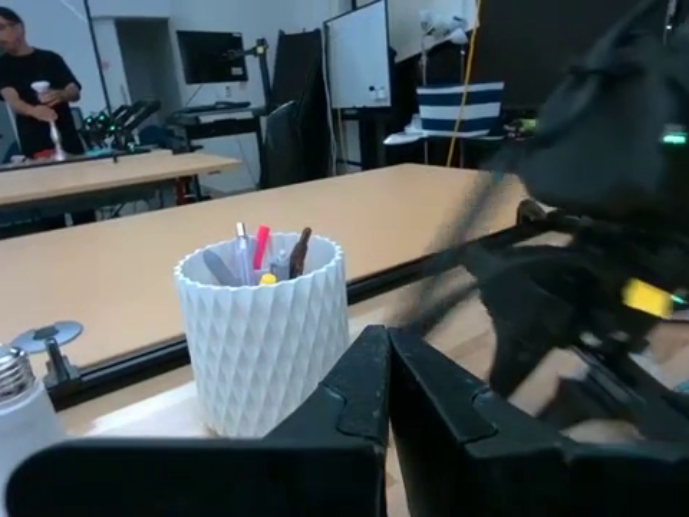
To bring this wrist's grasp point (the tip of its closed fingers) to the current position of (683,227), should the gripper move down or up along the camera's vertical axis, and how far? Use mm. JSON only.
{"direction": "up", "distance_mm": 34}

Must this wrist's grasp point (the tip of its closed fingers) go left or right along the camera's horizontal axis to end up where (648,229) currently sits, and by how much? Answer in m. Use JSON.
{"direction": "right", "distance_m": 0.132}

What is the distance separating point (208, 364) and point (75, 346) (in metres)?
0.275

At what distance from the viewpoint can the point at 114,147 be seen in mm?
3372

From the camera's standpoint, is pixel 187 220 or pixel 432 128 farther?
pixel 432 128

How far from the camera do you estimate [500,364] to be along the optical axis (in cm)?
26.3

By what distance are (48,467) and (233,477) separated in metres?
0.014

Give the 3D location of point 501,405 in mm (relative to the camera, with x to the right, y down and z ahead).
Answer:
(22, 21, 66)

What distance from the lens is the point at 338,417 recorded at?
62mm

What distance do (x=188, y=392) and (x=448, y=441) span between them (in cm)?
37.3

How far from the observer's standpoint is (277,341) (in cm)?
29.0

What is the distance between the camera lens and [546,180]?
227 millimetres

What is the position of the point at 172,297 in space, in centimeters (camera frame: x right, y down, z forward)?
(-22.7, 5.2, 60.6)

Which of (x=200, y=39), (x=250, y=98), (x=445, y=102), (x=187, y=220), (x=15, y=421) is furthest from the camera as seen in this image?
(x=250, y=98)

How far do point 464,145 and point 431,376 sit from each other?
2.688 m

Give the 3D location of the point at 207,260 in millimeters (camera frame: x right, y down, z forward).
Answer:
(-105, 2, 354)

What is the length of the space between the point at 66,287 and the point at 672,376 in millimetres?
737

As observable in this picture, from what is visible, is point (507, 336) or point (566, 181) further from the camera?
point (507, 336)

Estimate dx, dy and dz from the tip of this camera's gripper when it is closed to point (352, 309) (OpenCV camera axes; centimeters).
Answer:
(0.1, 3.8, 42.0)

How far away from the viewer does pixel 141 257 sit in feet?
2.584

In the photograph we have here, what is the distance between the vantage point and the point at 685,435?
0.824ft

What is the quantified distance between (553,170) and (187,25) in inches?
195.34

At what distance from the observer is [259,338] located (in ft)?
0.942

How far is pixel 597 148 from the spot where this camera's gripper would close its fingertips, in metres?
0.165

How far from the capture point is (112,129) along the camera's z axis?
3.383 metres

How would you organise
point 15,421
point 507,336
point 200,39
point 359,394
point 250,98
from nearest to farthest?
1. point 359,394
2. point 15,421
3. point 507,336
4. point 200,39
5. point 250,98

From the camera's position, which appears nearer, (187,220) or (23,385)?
(23,385)
